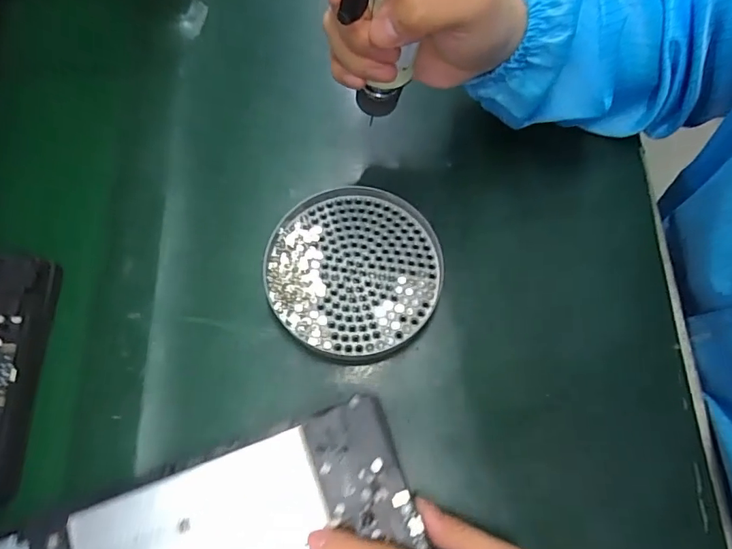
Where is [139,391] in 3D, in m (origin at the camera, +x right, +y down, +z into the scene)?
(-0.142, 0.073, 0.303)

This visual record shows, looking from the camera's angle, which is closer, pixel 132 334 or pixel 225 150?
pixel 132 334

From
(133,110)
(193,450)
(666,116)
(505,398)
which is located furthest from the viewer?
(133,110)

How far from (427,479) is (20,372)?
0.255 meters

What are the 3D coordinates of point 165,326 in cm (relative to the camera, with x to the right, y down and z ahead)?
(-13.2, 3.4, 31.8)

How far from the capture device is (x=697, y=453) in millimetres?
300

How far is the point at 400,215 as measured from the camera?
0.337m

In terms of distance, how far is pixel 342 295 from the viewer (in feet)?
1.044

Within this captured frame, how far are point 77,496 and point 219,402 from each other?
0.288 feet

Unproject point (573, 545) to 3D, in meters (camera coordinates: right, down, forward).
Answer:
(0.122, 0.159, 0.291)

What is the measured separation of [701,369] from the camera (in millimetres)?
314

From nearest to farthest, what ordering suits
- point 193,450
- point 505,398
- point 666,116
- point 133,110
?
point 193,450
point 505,398
point 666,116
point 133,110

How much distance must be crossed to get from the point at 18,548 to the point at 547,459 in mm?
299

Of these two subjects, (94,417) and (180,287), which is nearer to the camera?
(94,417)

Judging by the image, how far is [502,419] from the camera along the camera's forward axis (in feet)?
0.997

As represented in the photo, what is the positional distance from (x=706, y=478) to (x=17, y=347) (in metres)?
0.423

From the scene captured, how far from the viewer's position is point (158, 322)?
319mm

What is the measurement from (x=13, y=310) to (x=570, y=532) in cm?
36.5

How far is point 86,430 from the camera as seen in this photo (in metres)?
0.289

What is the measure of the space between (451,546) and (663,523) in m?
0.135

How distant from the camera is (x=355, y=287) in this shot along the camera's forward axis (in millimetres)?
320

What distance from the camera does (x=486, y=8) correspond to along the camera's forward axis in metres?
0.215
